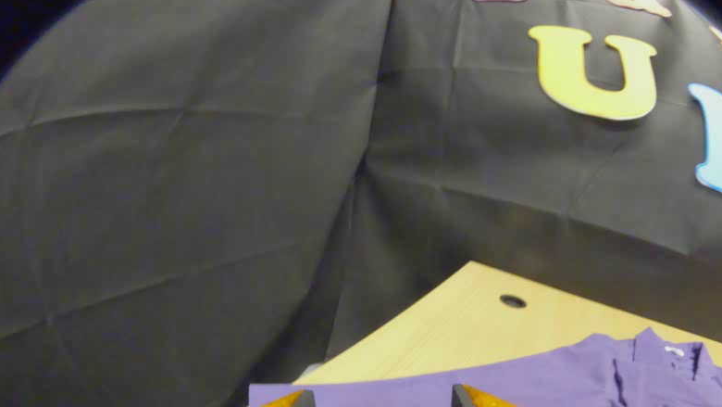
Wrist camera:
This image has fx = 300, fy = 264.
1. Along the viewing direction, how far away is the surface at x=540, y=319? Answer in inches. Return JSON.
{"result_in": 17.2}
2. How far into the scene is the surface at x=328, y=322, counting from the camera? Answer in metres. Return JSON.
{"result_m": 1.026}
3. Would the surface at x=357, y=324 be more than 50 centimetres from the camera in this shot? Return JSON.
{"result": true}
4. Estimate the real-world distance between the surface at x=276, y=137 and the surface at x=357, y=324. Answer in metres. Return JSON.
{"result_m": 0.834}
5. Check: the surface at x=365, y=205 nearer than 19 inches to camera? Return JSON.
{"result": false}
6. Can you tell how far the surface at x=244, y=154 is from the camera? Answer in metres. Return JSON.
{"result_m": 0.693}
